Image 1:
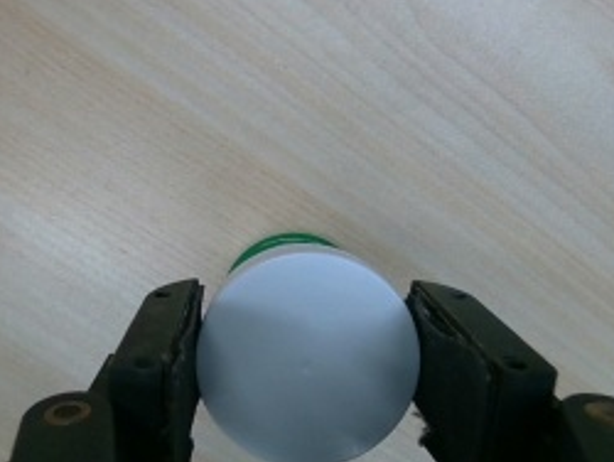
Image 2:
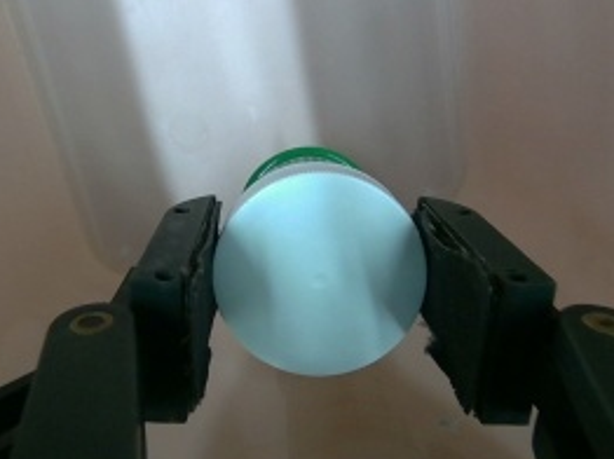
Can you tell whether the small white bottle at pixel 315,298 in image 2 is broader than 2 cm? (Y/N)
Y
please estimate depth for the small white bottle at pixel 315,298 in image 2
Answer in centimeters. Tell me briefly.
Roughly 8.8 cm from the viewpoint.
